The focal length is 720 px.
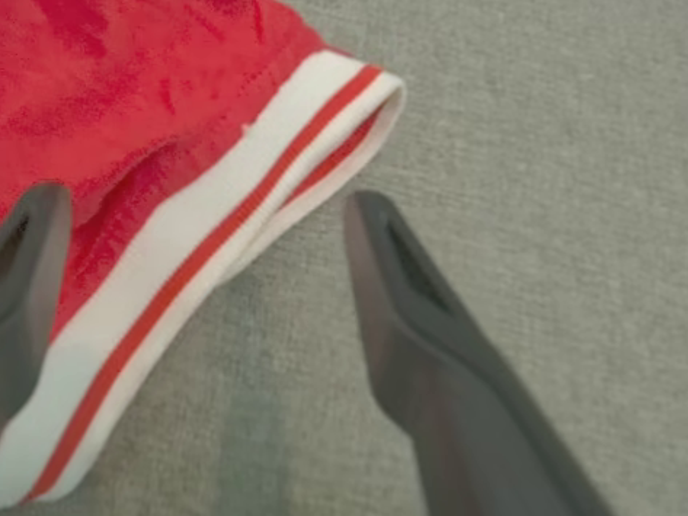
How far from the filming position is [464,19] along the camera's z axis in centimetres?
20.0

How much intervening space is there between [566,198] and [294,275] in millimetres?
76

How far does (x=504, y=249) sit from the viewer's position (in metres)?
0.18

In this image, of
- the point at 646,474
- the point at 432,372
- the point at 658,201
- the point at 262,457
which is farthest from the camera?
the point at 658,201

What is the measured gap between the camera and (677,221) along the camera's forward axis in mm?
201

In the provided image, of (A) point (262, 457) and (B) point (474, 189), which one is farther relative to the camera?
(B) point (474, 189)

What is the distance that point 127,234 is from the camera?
0.13 meters

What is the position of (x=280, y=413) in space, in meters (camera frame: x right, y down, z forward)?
(-0.013, 0.031, 0.148)

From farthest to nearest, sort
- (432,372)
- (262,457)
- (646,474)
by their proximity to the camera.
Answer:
(646,474) > (262,457) > (432,372)

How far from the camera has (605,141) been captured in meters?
0.20

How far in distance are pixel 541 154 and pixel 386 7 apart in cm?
5.6

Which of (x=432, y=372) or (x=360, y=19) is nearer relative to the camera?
(x=432, y=372)

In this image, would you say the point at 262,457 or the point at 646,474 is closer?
the point at 262,457

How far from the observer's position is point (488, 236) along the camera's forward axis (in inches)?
7.04

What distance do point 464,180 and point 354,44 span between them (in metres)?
0.04

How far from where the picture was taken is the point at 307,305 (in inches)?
6.16

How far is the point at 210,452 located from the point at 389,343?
6.8cm

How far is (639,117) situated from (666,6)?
48 millimetres

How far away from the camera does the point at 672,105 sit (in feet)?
0.71

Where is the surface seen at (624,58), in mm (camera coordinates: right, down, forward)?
(80, -58, 216)

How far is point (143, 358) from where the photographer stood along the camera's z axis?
133 millimetres

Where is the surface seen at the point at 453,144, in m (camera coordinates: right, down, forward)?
(0.027, -0.029, 0.184)
